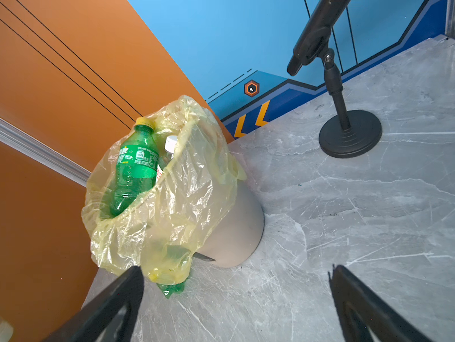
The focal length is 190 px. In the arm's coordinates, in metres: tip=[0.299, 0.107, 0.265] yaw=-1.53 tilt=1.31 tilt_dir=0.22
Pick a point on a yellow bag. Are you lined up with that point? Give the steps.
Yellow bag: at (156, 234)
Where the gripper would land if lowered straight down: (345, 332)
Offset right in the image ≈ -0.128 m
Offset up in the image ≈ 0.071 m
Image right, in the arm's axes = (cos(yaw), sin(yaw)) = (cos(-1.53), sin(-1.53)) = (0.041, -0.999)
Image up, in the arm's axes = (-sin(yaw), cos(yaw)) = (0.999, 0.041)
Move = offset right × image right + offset up × image up = -0.128 × (0.041, -0.999) + 0.071 × (0.999, 0.041) = (0.066, 0.131) m
Target = tip + move = (0.299, 0.107) + (0.066, 0.131) = (0.365, 0.238) m
Distance to move = √(0.066² + 0.131²) = 0.147 m
Lined up (within 0.02 m)? 0.147 ≥ 0.02, so no
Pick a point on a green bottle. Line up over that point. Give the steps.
Green bottle: at (139, 153)
Where the gripper would land if lowered straight down: (345, 332)
Offset right in the image ≈ -0.179 m
Offset up in the image ≈ 0.196 m
Image right, in the arm's axes = (cos(yaw), sin(yaw)) = (cos(-1.53), sin(-1.53)) = (0.041, -0.999)
Image up, in the arm's axes = (-sin(yaw), cos(yaw)) = (0.999, 0.041)
Move = offset right × image right + offset up × image up = -0.179 × (0.041, -0.999) + 0.196 × (0.999, 0.041) = (0.188, 0.187) m
Target = tip + move = (0.299, 0.107) + (0.188, 0.187) = (0.487, 0.294) m
Distance to move = √(0.188² + 0.187²) = 0.265 m
Lined up before moving (within 0.02 m)? 0.265 ≥ 0.02, so no
